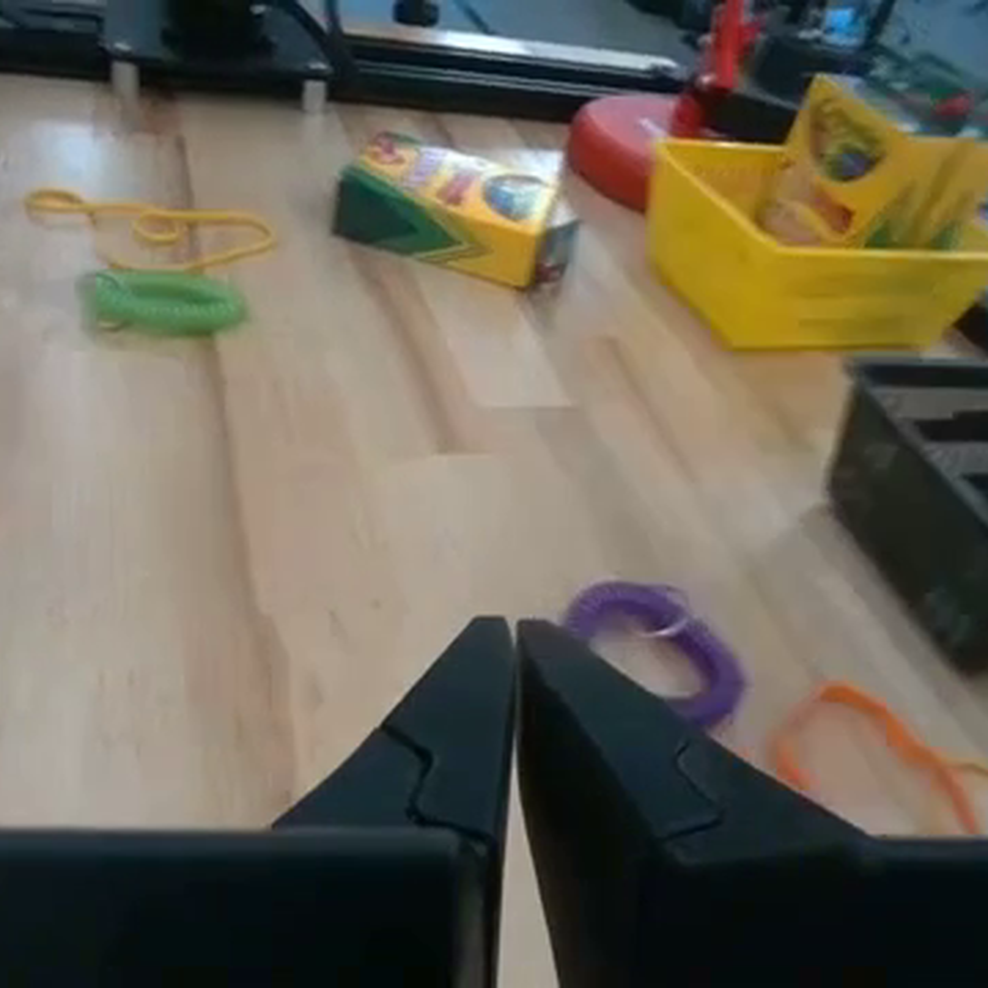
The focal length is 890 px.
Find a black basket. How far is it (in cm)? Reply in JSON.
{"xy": [961, 426], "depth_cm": 33.7}
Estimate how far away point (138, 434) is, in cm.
29.3
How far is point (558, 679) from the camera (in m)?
0.09
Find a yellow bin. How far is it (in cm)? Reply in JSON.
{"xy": [786, 297], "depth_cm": 38.6}
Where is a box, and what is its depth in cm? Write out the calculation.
Pixel: (437, 207)
Edge pixels: (340, 176), (572, 244)
Apparent span = sqrt((572 - 340)**2 + (244 - 176)**2) = 242 px
Actual span ~ 11.4 cm
Depth = focal length * actual span / apparent span = 890 * 11.4 / 242 = 41.9 cm
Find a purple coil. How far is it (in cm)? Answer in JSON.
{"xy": [646, 602], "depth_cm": 26.8}
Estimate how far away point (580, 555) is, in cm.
28.9
